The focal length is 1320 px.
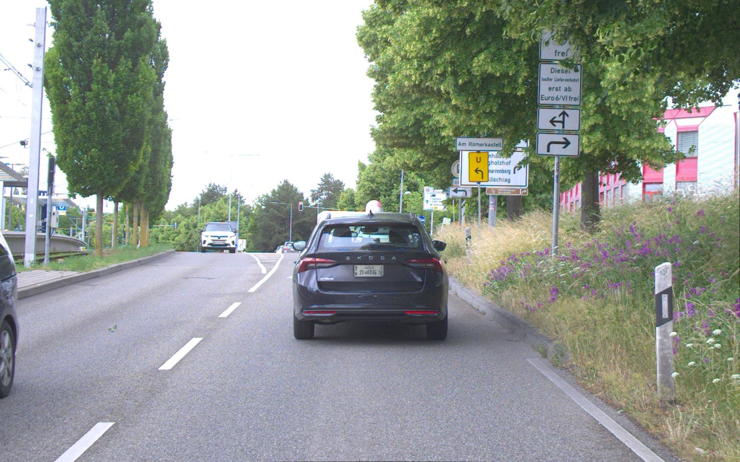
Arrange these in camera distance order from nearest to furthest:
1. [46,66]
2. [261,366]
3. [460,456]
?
[460,456]
[261,366]
[46,66]

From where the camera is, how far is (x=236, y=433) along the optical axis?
892 cm

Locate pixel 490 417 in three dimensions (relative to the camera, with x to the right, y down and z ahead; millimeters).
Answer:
(900, 1394, 9678)

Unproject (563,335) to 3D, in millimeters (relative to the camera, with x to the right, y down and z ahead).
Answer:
(2036, 1122, 13705)

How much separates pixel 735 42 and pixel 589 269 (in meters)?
4.42

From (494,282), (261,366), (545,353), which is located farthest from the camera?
(494,282)

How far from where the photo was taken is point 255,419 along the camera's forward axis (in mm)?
9544

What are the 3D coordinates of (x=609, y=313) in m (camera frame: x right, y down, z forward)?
(2.44, 0.87, 13.34)

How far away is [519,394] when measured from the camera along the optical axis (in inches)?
432

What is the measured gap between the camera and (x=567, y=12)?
44.7ft

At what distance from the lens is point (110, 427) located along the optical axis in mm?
9140

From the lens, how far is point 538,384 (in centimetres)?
1146

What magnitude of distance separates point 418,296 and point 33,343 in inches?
171

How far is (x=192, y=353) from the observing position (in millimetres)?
13852

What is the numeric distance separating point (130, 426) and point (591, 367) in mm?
4761

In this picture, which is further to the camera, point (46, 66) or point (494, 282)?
point (46, 66)

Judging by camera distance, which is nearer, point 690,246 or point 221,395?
point 221,395

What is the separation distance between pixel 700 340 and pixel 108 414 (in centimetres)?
484

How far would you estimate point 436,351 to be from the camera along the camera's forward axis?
14.2 m

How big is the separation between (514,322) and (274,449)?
29.5 feet

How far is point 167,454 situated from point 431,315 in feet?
19.7

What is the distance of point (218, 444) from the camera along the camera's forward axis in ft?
27.9

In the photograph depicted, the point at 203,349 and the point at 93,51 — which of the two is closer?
the point at 203,349
